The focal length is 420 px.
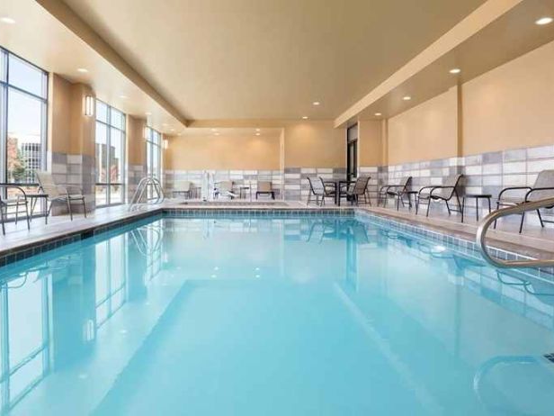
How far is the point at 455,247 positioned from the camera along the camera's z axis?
462 centimetres

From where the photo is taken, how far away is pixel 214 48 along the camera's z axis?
5.89 meters

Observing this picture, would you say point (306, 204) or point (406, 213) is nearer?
point (406, 213)

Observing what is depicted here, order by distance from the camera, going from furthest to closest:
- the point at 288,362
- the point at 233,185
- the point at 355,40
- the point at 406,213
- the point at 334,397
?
1. the point at 233,185
2. the point at 406,213
3. the point at 355,40
4. the point at 288,362
5. the point at 334,397

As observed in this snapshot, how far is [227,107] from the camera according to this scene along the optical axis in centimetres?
1017

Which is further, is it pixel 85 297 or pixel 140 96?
pixel 140 96

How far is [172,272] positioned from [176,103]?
713 cm

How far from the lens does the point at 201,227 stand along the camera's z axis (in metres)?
6.59

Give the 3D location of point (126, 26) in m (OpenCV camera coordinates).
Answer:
(-1.85, -2.22, 5.07)

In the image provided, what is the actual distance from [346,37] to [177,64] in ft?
9.04

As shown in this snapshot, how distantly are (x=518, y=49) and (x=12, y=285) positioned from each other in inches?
234

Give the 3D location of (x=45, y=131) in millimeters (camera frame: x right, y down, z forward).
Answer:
(-3738, -1241, 6590)

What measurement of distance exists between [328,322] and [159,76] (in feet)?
21.0

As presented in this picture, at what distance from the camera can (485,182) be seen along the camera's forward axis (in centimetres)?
646

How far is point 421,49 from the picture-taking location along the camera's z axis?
605 cm

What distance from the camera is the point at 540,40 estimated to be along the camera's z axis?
5.02 metres

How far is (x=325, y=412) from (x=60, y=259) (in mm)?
3315

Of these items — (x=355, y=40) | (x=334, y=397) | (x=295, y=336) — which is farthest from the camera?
(x=355, y=40)

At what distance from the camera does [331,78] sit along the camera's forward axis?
7.55 m

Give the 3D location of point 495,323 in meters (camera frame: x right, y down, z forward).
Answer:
(1.11, 0.59, 2.22)

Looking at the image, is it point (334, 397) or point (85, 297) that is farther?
point (85, 297)

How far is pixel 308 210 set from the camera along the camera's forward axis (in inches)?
332

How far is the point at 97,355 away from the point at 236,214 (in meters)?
6.96
